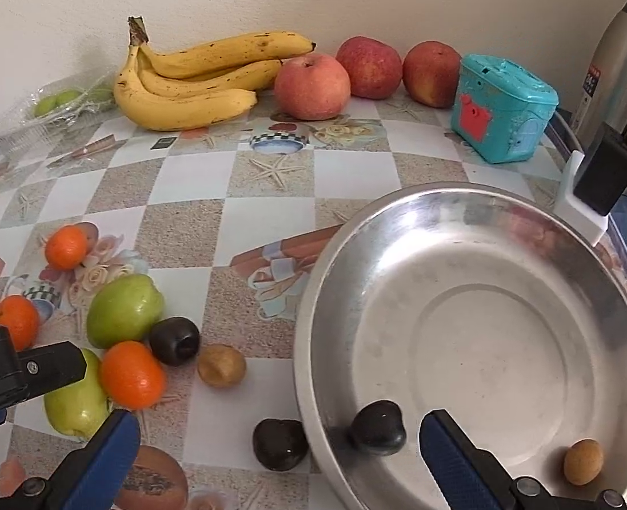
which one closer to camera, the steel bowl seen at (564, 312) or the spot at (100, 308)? The spot at (100, 308) is in front.
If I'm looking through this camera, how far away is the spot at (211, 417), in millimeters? Somewhere near 164 mm.
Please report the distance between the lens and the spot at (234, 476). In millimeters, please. 145 mm from the camera.
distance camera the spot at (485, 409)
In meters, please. The depth is 0.165 m.
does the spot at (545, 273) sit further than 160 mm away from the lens yes
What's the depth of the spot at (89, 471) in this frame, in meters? Approximately 0.060 m.
